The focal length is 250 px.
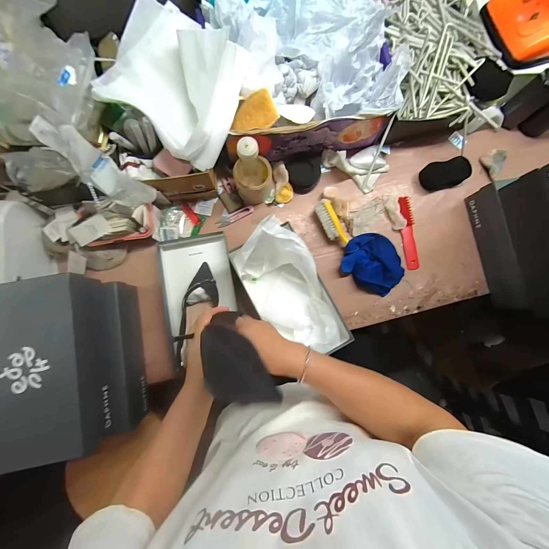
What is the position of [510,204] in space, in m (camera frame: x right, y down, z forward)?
(0.511, -0.151, 0.548)

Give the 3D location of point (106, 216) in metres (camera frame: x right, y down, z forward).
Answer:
(-0.370, -0.127, 0.559)

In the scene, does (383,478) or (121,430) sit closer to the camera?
(383,478)

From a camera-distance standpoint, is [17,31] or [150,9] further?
[150,9]

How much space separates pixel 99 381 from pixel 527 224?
2.926 ft

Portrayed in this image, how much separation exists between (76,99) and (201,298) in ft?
1.474

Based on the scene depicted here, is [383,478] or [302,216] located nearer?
[383,478]

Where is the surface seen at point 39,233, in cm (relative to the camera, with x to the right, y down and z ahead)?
(-53.8, -9.3, 57.9)

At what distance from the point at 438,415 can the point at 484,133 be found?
79.9cm

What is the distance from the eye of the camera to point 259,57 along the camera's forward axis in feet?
1.674

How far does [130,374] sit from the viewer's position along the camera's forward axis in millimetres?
524

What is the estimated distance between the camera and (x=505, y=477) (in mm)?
222

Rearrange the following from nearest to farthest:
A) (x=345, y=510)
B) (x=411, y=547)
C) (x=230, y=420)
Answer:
(x=411, y=547) → (x=345, y=510) → (x=230, y=420)

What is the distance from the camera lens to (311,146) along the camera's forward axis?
62.5 cm

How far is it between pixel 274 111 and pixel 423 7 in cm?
45.3

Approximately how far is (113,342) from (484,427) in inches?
54.72

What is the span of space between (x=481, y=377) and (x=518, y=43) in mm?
1042

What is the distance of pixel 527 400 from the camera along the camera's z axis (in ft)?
2.695

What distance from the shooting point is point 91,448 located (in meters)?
0.424

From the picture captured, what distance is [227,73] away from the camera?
0.469 metres

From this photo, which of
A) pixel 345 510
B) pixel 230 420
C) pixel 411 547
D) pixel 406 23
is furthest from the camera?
pixel 406 23

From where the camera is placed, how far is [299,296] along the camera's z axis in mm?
592

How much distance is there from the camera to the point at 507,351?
1114mm
